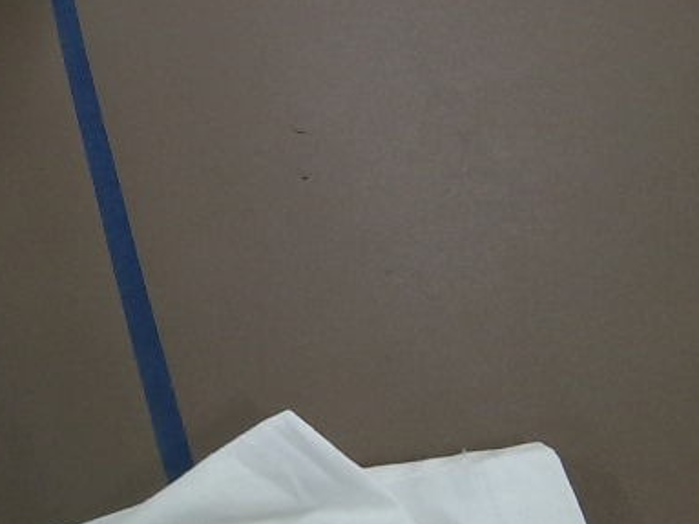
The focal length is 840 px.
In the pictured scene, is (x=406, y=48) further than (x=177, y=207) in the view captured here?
Yes

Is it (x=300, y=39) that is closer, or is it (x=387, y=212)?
(x=387, y=212)

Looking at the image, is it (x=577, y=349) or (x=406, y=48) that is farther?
(x=406, y=48)

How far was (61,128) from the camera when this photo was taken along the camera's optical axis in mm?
336

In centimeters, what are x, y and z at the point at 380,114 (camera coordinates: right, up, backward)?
(1.2, 5.8, -33.4)

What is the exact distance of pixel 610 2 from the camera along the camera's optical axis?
356 mm

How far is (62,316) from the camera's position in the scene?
298mm

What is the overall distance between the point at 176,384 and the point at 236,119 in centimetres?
11.1

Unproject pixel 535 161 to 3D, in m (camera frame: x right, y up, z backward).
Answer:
(0.069, 0.037, -0.322)

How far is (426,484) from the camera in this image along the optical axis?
0.267 meters

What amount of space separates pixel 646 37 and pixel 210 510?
0.809ft

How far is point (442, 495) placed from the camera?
0.266 meters

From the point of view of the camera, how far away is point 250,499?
26.6cm

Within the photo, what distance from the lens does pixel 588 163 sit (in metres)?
0.322

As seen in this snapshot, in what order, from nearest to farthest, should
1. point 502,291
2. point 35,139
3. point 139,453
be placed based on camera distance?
1. point 139,453
2. point 502,291
3. point 35,139

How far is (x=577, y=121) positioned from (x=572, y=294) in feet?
0.240

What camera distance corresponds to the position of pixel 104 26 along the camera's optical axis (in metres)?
0.359

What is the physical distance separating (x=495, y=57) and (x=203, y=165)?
12.4cm

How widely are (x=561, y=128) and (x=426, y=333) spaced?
9.9 cm

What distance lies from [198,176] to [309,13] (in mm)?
89

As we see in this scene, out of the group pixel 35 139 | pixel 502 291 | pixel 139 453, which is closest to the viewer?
pixel 139 453

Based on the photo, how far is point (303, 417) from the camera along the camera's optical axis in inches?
11.01

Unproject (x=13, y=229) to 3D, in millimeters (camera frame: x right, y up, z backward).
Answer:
(-129, 13, -315)
